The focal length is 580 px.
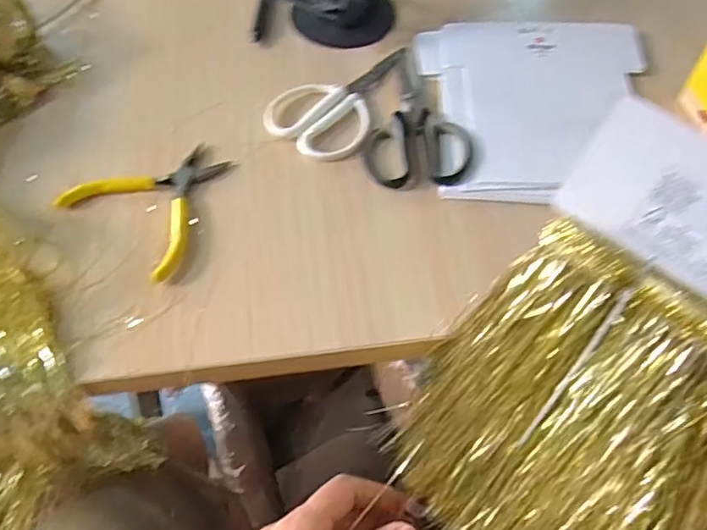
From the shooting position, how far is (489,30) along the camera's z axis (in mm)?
501

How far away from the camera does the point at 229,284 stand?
380 mm

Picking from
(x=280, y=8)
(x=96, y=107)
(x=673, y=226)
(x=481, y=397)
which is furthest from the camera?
(x=280, y=8)

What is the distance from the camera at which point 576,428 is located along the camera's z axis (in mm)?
270

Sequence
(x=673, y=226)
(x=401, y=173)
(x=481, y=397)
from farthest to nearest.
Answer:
(x=401, y=173) → (x=481, y=397) → (x=673, y=226)

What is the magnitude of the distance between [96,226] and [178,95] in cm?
13.8

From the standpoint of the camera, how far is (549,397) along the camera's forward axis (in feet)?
0.90

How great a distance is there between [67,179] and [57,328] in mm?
124

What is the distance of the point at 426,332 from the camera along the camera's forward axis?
14.01 inches

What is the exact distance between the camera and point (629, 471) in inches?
10.28

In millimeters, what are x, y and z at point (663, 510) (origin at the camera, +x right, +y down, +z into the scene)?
(140, 111, 259)

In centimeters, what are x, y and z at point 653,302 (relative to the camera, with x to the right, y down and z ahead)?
(12.2, 1.5, 23.4)

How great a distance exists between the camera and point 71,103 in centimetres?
47.5

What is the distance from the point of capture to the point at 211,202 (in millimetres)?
412

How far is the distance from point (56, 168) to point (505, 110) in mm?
340

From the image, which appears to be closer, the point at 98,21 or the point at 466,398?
the point at 466,398

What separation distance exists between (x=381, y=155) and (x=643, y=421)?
0.26 m

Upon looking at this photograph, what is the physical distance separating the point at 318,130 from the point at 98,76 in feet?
0.66

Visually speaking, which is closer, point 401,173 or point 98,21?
point 401,173

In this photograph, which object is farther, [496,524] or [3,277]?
[3,277]

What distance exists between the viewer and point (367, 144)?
0.44 meters

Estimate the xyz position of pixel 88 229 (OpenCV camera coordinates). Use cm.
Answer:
(-18.2, -2.4, 40.3)

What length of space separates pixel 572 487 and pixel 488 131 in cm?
26.2
